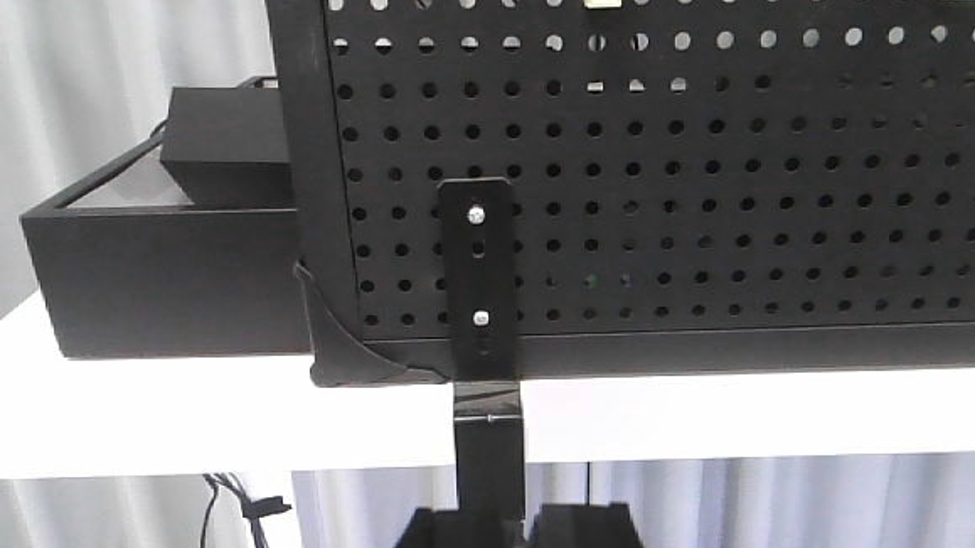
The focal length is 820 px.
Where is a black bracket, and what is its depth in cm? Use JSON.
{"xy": [474, 206], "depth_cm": 33.6}
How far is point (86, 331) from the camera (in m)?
0.396
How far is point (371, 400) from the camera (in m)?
0.374
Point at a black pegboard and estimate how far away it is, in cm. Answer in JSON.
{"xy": [805, 155], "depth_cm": 33.2}
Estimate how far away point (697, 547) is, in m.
1.302
